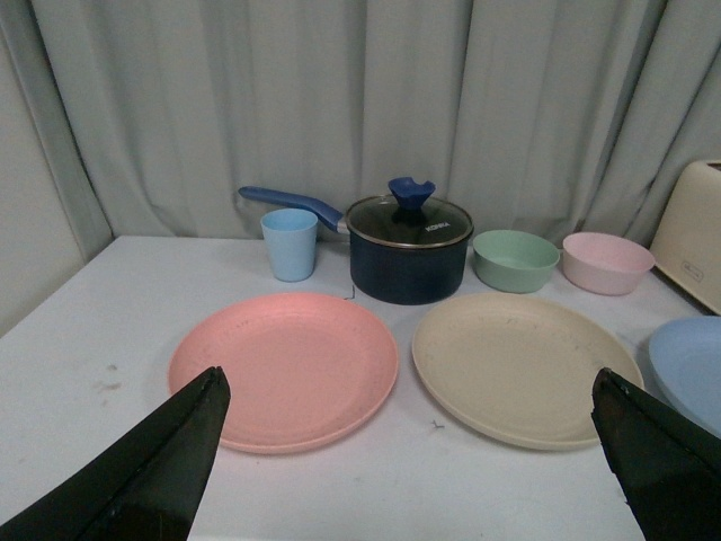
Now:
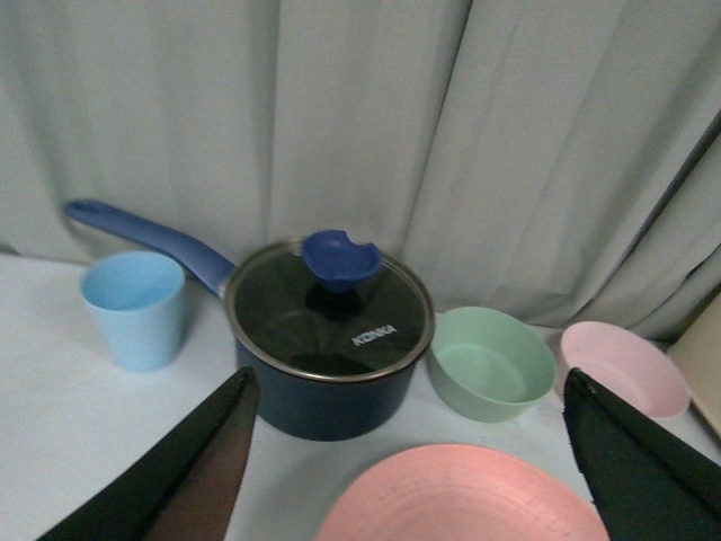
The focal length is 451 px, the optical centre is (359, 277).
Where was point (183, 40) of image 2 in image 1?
[313, 80]
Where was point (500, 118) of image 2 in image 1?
[494, 98]
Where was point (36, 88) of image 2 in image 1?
[229, 121]
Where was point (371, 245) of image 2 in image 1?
[428, 182]
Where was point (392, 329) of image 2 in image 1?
[447, 224]
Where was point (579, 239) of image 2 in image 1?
[563, 174]
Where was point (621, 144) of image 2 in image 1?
[573, 105]
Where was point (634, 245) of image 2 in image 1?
[604, 175]
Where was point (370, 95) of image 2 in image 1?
[417, 95]
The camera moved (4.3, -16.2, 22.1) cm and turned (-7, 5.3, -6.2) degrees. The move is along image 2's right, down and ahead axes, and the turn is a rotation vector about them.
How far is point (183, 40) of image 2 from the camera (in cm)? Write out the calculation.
In image 1: (313, 80)
Lens distortion: small
With the camera's turn undone = (313, 80) rotated by (7, -5.3, 6.2) degrees = (292, 1)
Shift in x = 292 − 183 = 109 px
Pixels from centre = 292 − 359 = -67 px
Depth = (focal length × move right − pixels from centre × move ahead) / shift = (451 × 4.3 − (-67) × 22.1) / 109 = (1939.3 − (-1480.7)) / 109 = 3420 / 109 = 31.4 cm
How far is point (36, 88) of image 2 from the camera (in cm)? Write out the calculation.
In image 1: (229, 121)
Lens distortion: small
With the camera's turn undone = (229, 121) rotated by (7, -5.3, 6.2) degrees = (196, 33)
Shift in x = 196 − 36 = 160 px
Pixels from centre = 196 − 359 = -163 px
Depth = (focal length × move right − pixels from centre × move ahead) / shift = (451 × 4.3 − (-163) × 22.1) / 160 = (1939.3 − (-3602.3)) / 160 = 5541.6 / 160 = 34.6 cm
